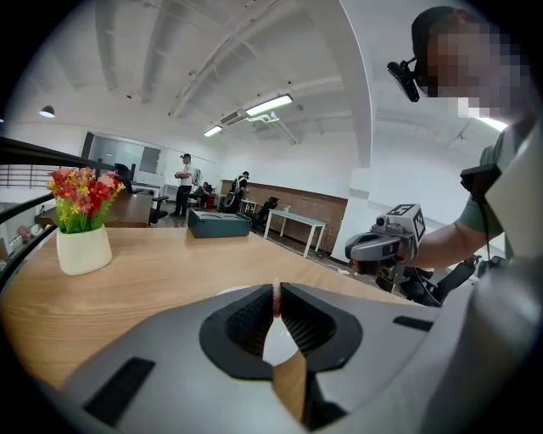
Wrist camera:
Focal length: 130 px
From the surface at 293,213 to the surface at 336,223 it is 120 cm.
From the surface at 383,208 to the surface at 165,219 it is 486 cm.
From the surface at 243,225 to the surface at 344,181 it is 291 cm.
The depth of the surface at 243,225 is 56 cm.
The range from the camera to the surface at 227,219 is 50 cm.
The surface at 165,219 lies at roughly 257 cm from the camera.
